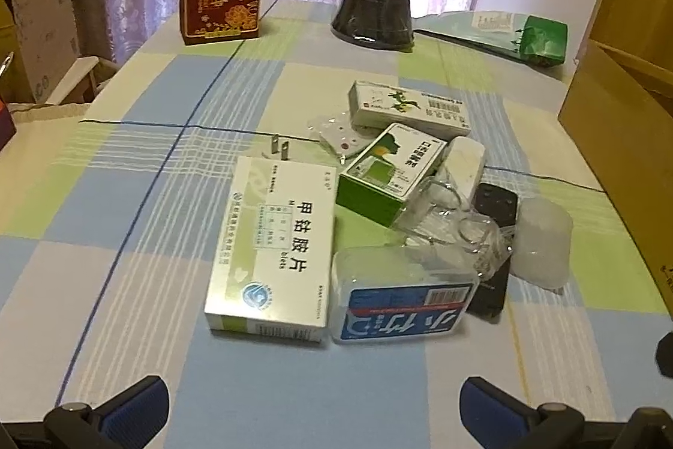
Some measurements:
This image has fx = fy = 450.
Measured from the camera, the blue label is 25.1 cm away.
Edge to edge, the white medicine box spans 6.9 cm.
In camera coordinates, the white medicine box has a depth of 26.4 cm.
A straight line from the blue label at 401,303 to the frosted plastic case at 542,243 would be 18.9 cm long.
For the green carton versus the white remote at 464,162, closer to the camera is the green carton.
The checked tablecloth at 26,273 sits 27.2 cm from the camera.
